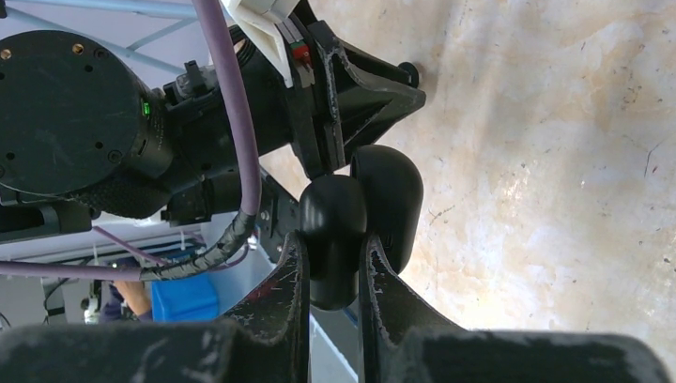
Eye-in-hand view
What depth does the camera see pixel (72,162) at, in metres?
Roughly 0.142 metres from the viewpoint.
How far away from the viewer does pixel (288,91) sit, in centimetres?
The camera is 19.6 centimetres from pixel (288,91).
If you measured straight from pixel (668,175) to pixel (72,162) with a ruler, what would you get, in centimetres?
approx 24.6 centimetres
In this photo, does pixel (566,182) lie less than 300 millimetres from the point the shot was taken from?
yes
